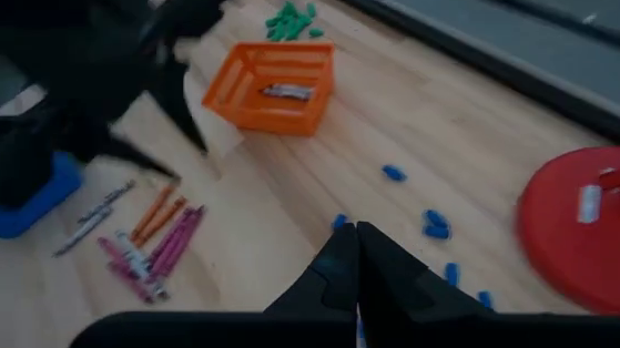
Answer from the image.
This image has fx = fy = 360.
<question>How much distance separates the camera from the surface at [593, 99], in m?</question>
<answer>0.344 meters</answer>
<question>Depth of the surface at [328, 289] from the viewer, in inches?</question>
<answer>2.6 inches</answer>
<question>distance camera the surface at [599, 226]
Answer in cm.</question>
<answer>28.0 centimeters</answer>
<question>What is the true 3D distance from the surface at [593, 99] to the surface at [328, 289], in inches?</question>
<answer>15.9 inches</answer>
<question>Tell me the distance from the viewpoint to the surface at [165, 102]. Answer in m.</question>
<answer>0.259 meters</answer>
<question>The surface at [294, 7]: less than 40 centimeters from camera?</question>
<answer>no</answer>
